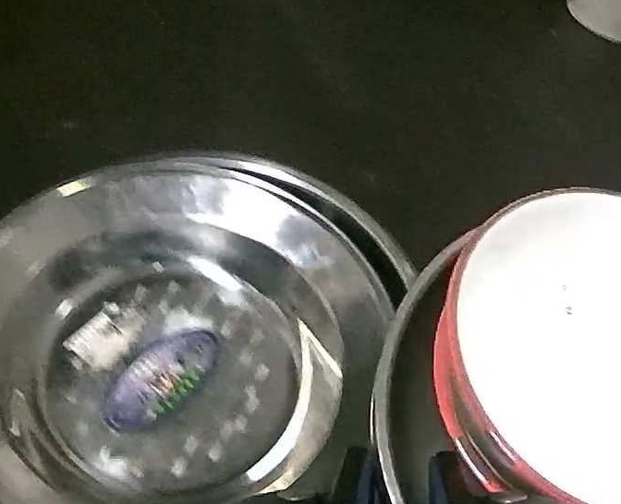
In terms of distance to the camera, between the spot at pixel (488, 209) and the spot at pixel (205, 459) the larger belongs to the spot at pixel (488, 209).
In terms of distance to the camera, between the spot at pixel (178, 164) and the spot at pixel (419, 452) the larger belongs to the spot at pixel (178, 164).
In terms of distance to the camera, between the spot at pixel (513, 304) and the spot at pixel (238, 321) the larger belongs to the spot at pixel (238, 321).
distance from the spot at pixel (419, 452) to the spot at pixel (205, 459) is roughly 10 centimeters
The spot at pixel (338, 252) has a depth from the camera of 26 centimeters.
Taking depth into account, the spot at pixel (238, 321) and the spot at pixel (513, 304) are 13 centimeters apart.
